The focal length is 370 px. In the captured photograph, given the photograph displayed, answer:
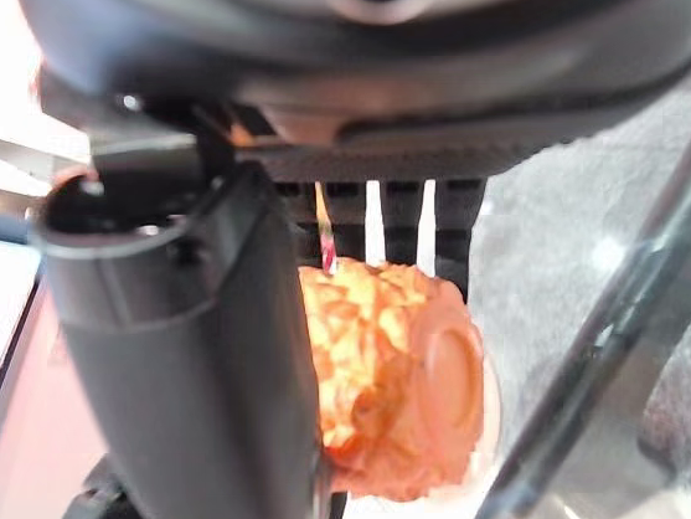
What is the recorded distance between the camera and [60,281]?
4.0 cm

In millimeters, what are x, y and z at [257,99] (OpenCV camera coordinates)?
(-11, -20, 49)

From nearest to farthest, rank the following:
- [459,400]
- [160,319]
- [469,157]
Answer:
[160,319], [469,157], [459,400]

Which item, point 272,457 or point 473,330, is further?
point 473,330

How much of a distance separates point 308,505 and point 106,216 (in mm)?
56

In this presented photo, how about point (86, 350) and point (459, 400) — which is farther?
point (459, 400)

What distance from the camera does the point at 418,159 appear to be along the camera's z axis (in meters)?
0.073

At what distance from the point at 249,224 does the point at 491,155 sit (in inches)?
1.85

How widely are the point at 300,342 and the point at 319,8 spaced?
42mm

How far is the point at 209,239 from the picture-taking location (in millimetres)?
41

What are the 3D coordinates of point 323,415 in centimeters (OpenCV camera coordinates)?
(-0.5, 3.7, 8.7)

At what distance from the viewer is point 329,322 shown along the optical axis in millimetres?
97

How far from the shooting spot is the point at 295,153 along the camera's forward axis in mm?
64

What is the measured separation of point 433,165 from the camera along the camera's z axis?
0.075 m

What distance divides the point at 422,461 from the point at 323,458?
2.9 cm

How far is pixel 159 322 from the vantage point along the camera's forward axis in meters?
0.040

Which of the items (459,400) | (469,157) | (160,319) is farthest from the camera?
(459,400)

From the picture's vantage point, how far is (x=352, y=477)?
85mm

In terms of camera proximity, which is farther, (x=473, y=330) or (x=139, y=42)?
(x=473, y=330)

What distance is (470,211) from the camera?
0.113m

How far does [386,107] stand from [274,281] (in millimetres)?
27

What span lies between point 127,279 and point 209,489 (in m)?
0.032

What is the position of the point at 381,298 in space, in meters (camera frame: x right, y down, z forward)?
(0.010, 0.011, 0.100)
